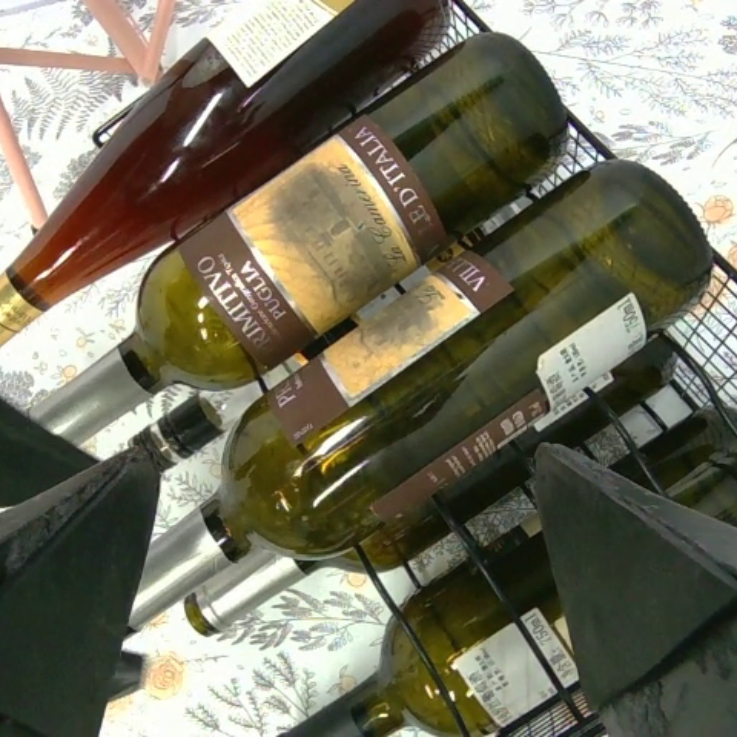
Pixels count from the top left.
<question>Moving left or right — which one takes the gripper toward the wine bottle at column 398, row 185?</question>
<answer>right</answer>
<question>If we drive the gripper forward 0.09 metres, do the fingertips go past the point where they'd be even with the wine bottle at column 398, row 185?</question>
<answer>no</answer>
